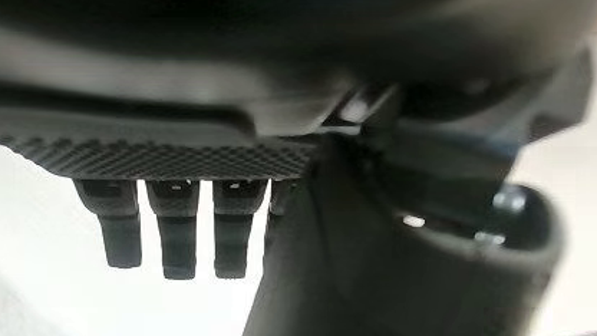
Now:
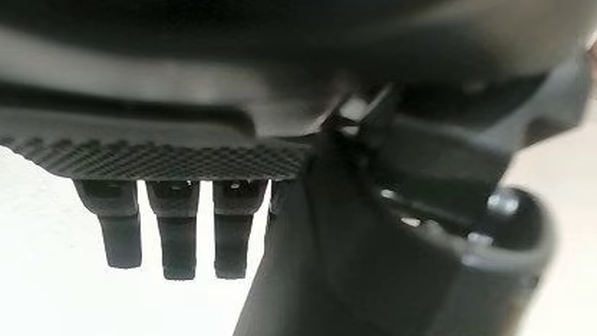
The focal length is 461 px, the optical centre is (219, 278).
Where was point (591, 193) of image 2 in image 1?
out of view
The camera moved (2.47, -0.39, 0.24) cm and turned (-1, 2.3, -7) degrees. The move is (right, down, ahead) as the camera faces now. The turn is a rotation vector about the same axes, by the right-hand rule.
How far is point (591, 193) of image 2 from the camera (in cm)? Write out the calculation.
In image 1: out of view, so can't triangulate
Depth ≈ 87.9 cm
